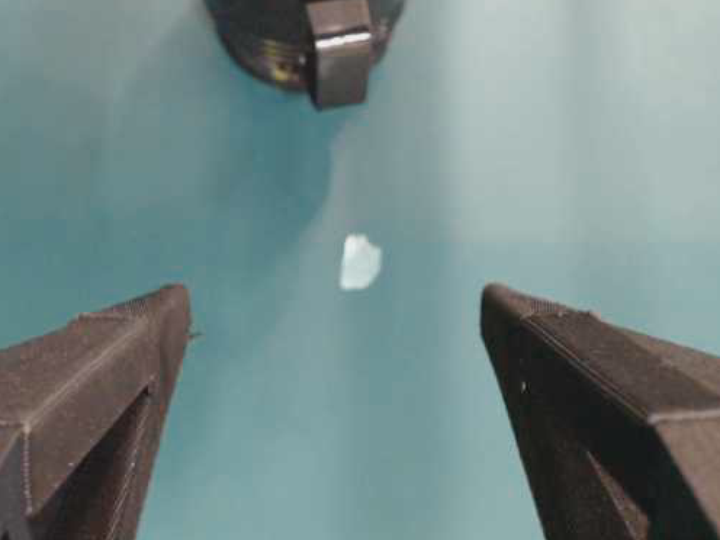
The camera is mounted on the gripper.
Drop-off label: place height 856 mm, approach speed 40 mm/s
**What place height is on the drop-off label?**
The label gives a place height of 856 mm.

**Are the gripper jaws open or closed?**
Open, spread apart

**Okay, how far behind the surface at column 23, row 508 does the spot seen at column 304, row 5 sit? Report lengths in cm. No need to be exact. Answer in JSON.**
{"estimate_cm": 17}

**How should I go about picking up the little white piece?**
Centre the fingers over it, come down slowly to the surface and close gently, since it's small and easy to miss.

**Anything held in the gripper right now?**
No, nothing

**Please tell me the depth of the surface at column 645, row 298 as seen from the camera. Report lengths in cm. No need to be exact. Answer in JSON.**
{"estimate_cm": 30}

